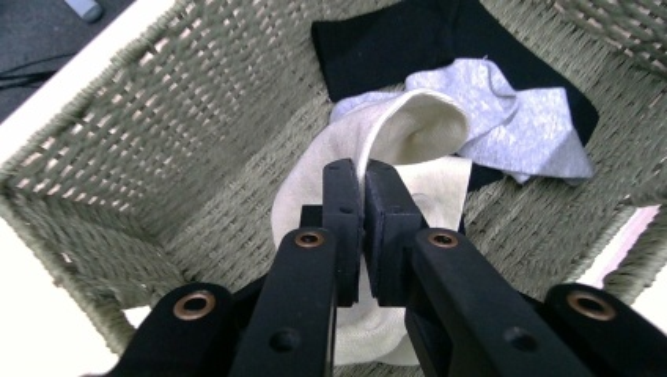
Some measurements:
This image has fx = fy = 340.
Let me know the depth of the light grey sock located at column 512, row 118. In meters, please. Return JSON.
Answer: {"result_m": 0.250}
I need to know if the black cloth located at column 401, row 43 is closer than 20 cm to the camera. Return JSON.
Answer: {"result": false}
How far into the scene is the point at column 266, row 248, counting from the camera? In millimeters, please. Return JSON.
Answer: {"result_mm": 269}
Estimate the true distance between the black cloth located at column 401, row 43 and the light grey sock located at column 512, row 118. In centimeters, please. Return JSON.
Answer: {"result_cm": 11.1}
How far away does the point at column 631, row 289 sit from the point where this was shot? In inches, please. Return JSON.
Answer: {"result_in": 5.4}
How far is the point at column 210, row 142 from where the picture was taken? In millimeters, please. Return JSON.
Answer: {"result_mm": 291}
